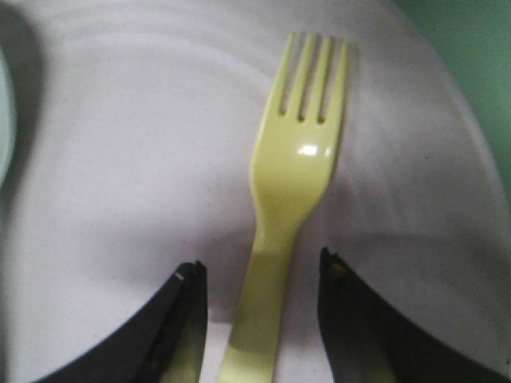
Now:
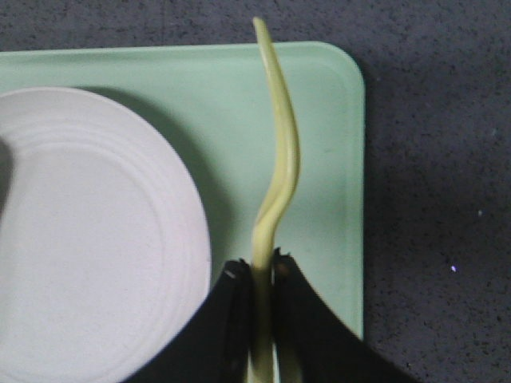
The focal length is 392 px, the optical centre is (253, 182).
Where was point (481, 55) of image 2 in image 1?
out of view
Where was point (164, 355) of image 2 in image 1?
on the gripper
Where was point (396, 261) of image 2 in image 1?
out of view
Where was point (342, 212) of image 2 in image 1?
out of view
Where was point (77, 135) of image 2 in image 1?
[176, 21]
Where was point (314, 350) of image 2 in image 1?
on the gripper
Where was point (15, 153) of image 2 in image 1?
[44, 49]
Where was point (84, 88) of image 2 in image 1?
out of view
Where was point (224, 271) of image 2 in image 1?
on the gripper
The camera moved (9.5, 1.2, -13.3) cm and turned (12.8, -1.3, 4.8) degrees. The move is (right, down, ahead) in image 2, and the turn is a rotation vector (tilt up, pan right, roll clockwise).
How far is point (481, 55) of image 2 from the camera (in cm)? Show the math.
Same point in image 1: out of view, so can't triangulate
Depth ≈ 24.5 cm
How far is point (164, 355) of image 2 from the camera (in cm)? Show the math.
Same point in image 1: it moves with the camera, so can't triangulate
Depth ≈ 7.0 cm
